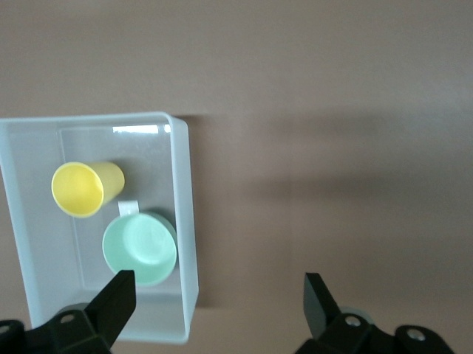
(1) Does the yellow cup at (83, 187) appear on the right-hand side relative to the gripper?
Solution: No
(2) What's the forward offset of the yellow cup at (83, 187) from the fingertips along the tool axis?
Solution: 27.9 cm
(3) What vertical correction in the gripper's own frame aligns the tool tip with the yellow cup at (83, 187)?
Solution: 2.6 cm up
